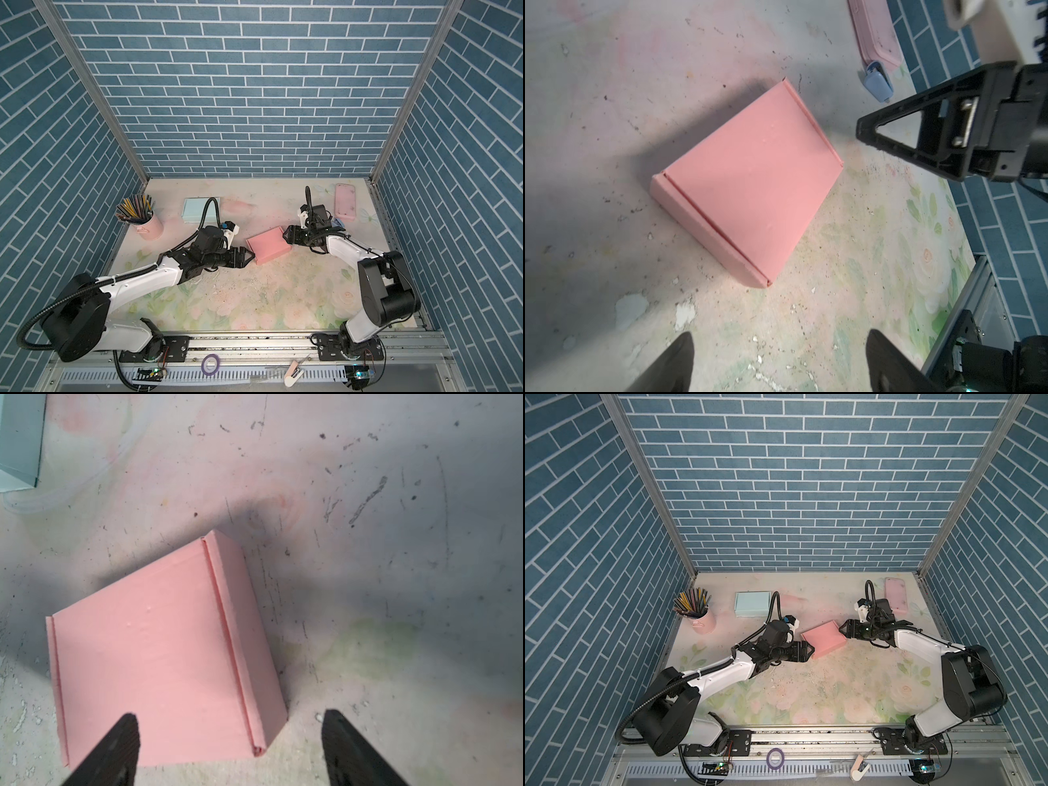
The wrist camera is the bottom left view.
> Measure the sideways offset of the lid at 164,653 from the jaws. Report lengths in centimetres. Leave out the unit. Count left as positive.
3.3
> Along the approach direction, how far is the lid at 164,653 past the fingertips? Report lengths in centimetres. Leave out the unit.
5.6
